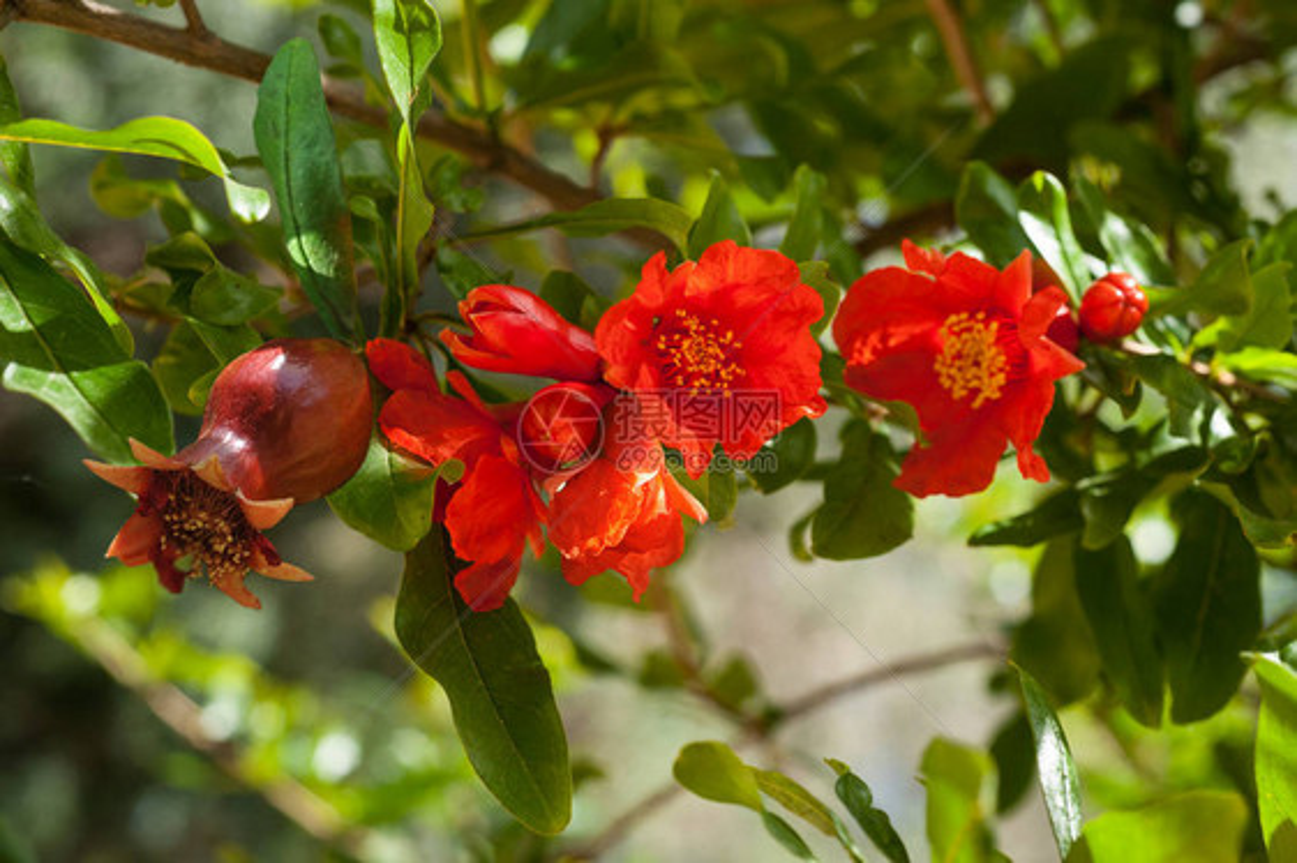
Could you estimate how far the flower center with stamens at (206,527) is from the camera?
29.8 centimetres
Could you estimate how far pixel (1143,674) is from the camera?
41.3 centimetres
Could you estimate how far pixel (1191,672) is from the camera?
41.1 centimetres
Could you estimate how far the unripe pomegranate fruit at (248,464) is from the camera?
29.7 centimetres
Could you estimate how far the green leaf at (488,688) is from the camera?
32.9 centimetres
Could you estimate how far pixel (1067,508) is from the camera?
39.6 centimetres
